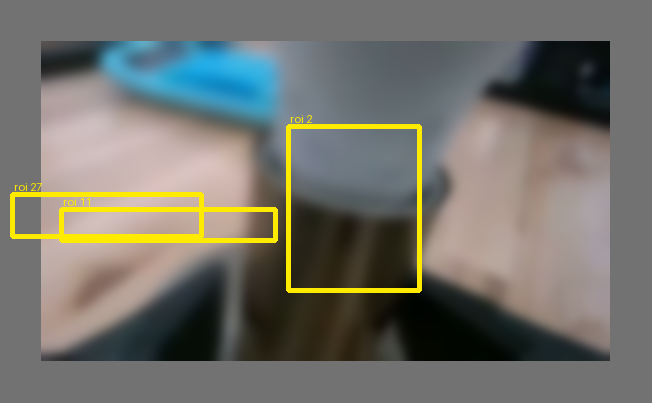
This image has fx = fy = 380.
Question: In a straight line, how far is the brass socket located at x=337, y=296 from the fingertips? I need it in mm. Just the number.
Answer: 28

